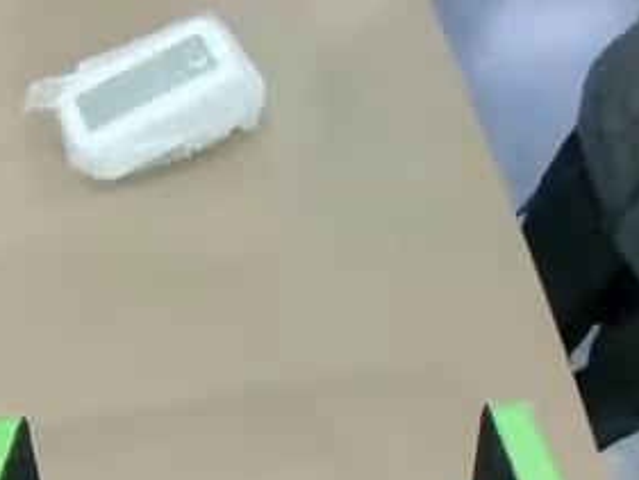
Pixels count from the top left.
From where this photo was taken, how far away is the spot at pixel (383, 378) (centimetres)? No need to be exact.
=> Somewhere near 57 centimetres.
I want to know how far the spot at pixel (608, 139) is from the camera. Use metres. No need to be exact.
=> Somewhere near 0.73 metres.
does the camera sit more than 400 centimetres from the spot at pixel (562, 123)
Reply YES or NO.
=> NO
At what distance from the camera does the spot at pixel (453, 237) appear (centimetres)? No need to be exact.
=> It's 62 centimetres away.
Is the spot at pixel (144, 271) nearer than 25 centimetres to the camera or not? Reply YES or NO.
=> NO
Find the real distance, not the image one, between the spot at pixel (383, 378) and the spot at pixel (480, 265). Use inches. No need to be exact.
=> Approximately 5 inches.
